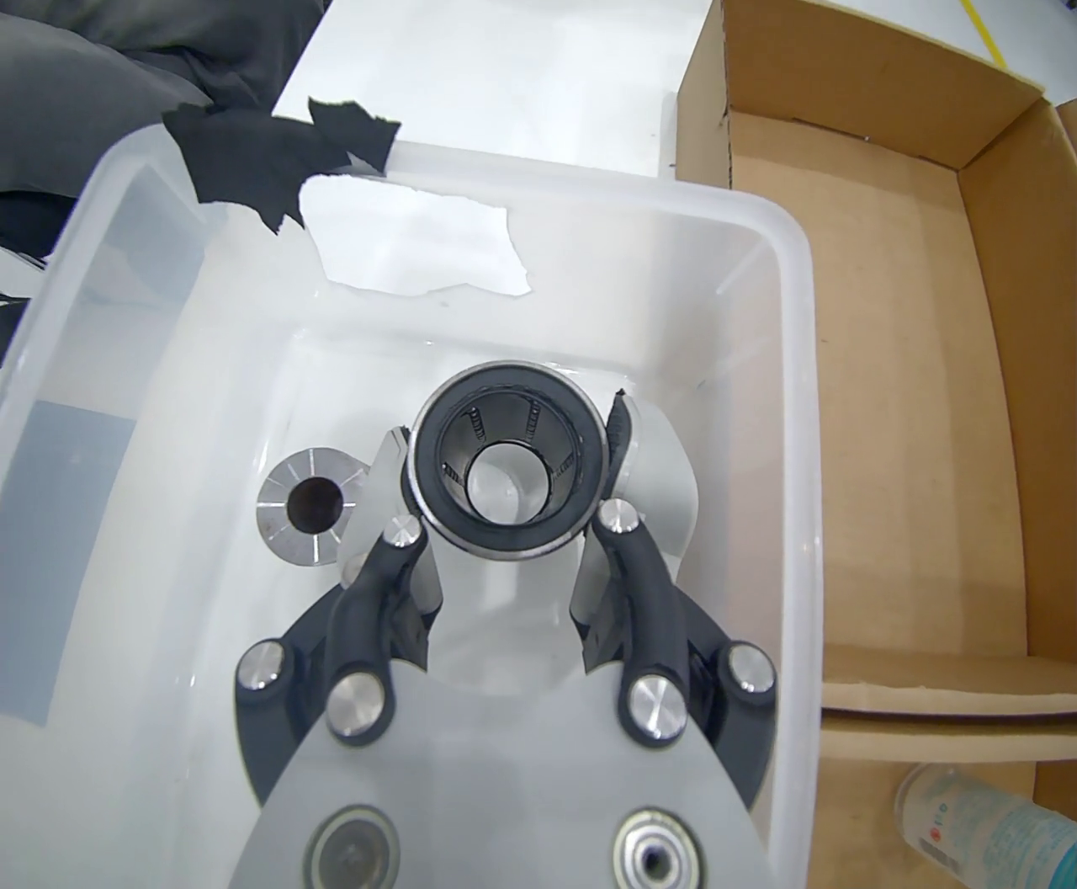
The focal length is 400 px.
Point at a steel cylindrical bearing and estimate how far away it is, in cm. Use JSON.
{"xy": [425, 459], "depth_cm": 10.5}
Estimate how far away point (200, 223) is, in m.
0.13
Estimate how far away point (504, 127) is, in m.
0.24
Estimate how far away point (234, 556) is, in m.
0.17
